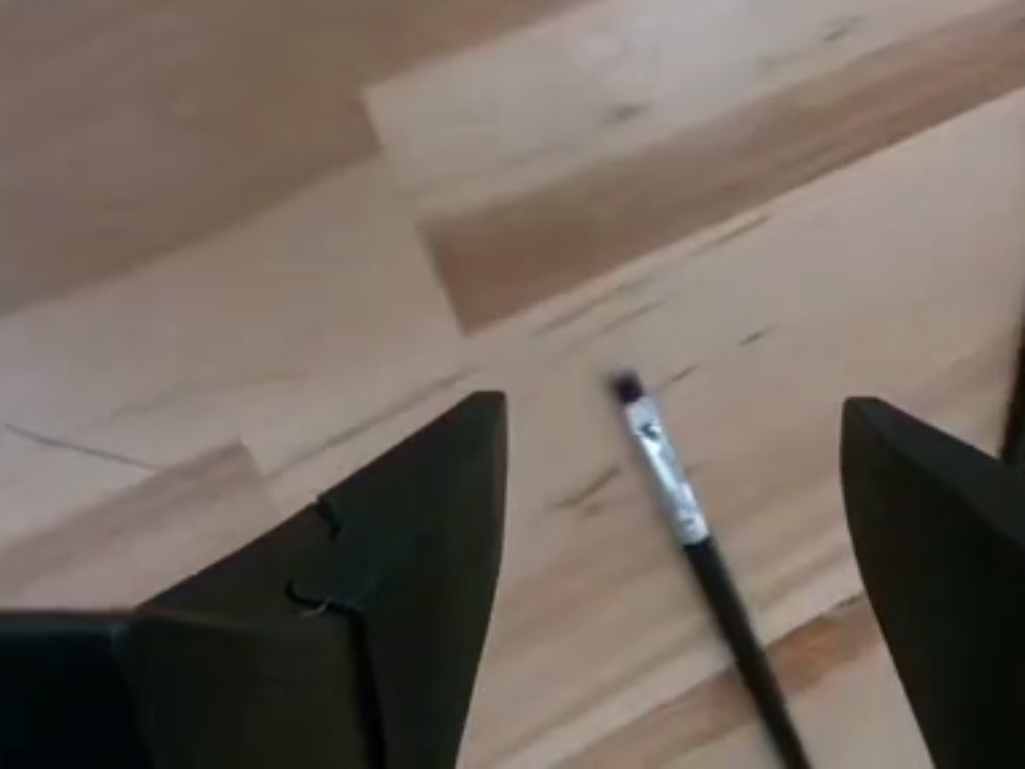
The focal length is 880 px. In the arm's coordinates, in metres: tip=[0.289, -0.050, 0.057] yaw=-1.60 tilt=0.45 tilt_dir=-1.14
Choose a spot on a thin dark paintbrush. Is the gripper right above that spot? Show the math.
Thin dark paintbrush: at (643, 416)
Spot straight below the gripper: (534, 357)
Error right in the picture ≈ 0.020 m
Error up in the picture ≈ -0.012 m
Picture right, in the arm's axes = (cos(yaw), sin(yaw)) = (cos(-1.60), sin(-1.60)) = (-0.029, -1.000)
Picture up, in the arm's axes = (-sin(yaw), cos(yaw)) = (1.000, -0.029)
Move = error right · picture right + error up · picture up = 0.020 · (-0.029, -1.000) + (-0.012) · (1.000, -0.029) = (-0.013, -0.020) m
New position = tip + move = (0.289, -0.050) + (-0.013, -0.020) = (0.276, -0.070) m
Distance to move = √((-0.013)² + (-0.020)²) = 0.024 m
Lined up (within 0.02 m)? 0.024 ≥ 0.02, so no
